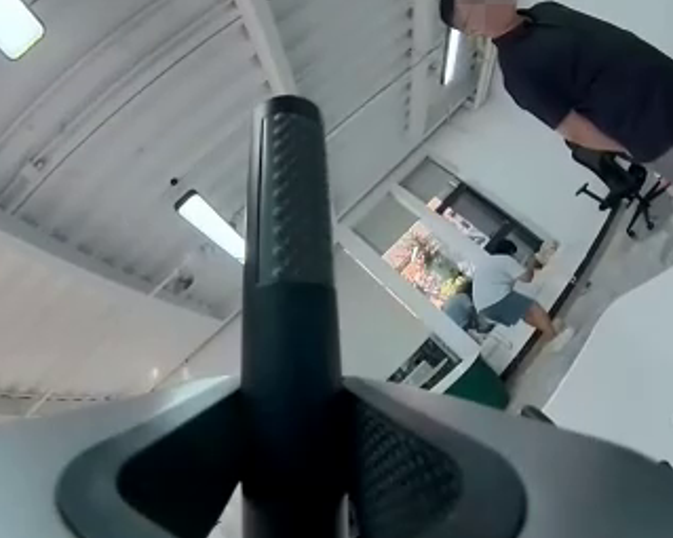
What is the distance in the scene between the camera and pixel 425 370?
3.67 m

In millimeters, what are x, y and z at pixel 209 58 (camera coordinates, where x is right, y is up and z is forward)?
(-740, 1254, 1547)

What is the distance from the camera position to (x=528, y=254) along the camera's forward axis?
3801 mm

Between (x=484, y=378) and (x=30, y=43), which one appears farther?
(x=484, y=378)

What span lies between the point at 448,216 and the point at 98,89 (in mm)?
4047

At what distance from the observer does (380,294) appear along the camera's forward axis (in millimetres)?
3956

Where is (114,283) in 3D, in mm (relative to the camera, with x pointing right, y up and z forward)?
(-1611, -149, 2016)

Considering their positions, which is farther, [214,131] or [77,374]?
[77,374]

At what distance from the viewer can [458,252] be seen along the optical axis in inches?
151.99

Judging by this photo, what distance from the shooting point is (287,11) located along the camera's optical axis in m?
1.67

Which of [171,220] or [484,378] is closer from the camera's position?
[171,220]

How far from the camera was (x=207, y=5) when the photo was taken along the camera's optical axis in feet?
4.24

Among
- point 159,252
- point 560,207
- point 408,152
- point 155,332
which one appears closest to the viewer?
point 159,252

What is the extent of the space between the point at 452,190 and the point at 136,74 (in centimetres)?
393.8

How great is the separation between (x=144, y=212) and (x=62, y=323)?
1269mm

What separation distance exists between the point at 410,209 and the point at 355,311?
1489 mm

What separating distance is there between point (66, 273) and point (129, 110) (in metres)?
1.13

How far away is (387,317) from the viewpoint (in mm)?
3873

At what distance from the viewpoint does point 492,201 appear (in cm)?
397.0

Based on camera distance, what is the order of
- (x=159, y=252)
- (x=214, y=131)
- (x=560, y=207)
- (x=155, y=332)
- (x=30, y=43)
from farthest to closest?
(x=560, y=207) → (x=155, y=332) → (x=159, y=252) → (x=214, y=131) → (x=30, y=43)

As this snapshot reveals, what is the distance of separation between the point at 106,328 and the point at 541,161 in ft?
18.09

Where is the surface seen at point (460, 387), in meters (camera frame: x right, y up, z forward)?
(1.096, -1.047, 2.716)

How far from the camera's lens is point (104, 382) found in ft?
10.28
